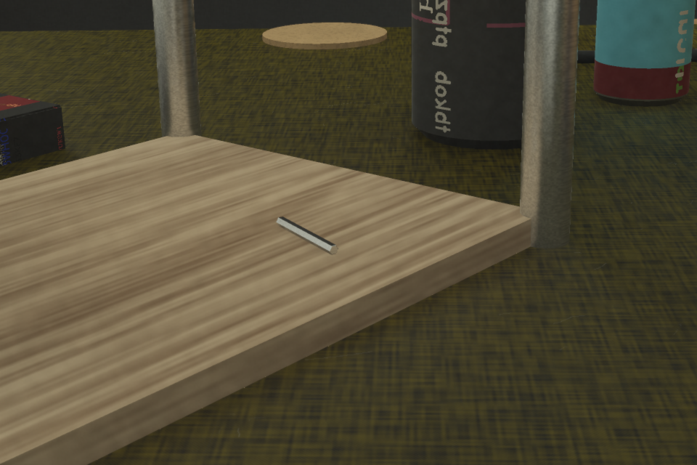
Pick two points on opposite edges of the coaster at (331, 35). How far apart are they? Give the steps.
Real size ≈ 9.1 cm
Edge pixels: (262, 35), (386, 35)
Apparent size = 386 - 262 = 124 px
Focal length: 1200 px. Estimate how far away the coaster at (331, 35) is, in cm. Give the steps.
Depth = focal length · real size / apparent size = 1200 · 9.1 / 124 = 88.1 cm
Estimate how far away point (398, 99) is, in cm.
69.4
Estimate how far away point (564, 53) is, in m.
0.43
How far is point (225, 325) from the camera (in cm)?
36.1
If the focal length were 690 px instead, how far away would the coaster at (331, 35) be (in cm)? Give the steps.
Depth = focal length · real size / apparent size = 690 · 9.1 / 124 = 50.6 cm
